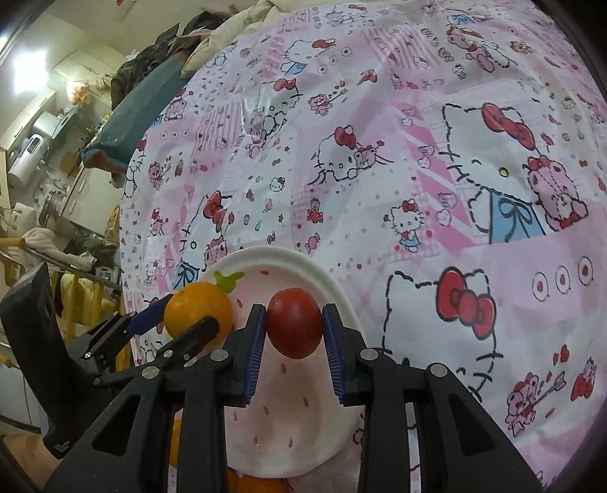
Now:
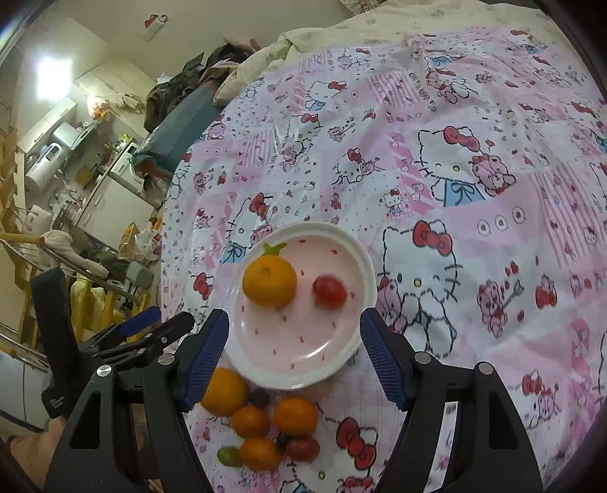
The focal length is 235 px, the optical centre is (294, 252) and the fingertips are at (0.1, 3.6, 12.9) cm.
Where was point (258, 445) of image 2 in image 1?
out of view
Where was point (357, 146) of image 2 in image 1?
[349, 123]
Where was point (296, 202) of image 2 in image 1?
[257, 210]
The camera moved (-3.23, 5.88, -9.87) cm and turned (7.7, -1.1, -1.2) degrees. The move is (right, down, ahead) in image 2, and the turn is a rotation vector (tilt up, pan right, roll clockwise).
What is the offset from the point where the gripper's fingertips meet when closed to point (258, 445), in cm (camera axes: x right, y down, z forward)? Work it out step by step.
Same point in image 1: out of view, so can't triangulate
Depth ≈ 17.8 cm
Right of the camera ≈ -3.7 cm
Down from the camera ≈ 19.8 cm
Offset = (right, down, depth) − fingertips = (-3.7, 19.8, 17.8) − (0.1, 3.6, 12.9) = (-3.8, 16.2, 4.9) cm
Between the fingers? no
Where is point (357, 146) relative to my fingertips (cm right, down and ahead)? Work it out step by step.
Same point in image 1: (349, 123)
Lens distortion: large, but it mostly cancels out here
With the camera's turn undone = (349, 123) rotated by (-7.7, 1.1, 1.2) degrees = (353, 162)
Parallax in y = 162 − 146 = 16 px
Pixels from centre = 162 − 252 = -90 px
Depth = (focal length × move down − pixels from centre × move ahead) ÷ parallax = (235 × 5.88 − (-90) × (-9.87)) ÷ 16 = (1381.8 − 888.3) ÷ 16 = 493.5 ÷ 16 = 30.8 cm
Right of the camera ≈ 9.1 cm
Down from the camera ≈ -15.4 cm
Offset = (right, down, depth) − fingertips = (9.1, -15.4, 30.8) − (0.1, 3.6, 12.9) = (9.0, -19.0, 17.9) cm
Between the fingers? no
